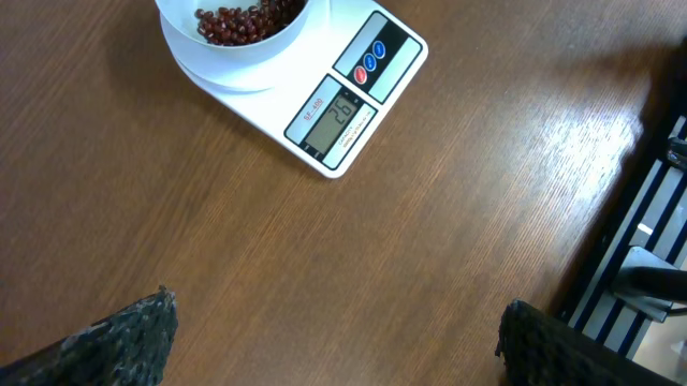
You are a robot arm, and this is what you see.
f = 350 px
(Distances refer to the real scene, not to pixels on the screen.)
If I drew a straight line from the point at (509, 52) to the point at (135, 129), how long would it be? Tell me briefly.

Best guess: 14.2 in.

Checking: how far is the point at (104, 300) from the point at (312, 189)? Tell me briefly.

approx 8.2 in

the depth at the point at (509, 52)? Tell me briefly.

Around 13.1 in.

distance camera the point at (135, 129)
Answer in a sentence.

I'd estimate 12.7 in.

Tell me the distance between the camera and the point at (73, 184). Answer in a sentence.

The depth is 12.4 in.

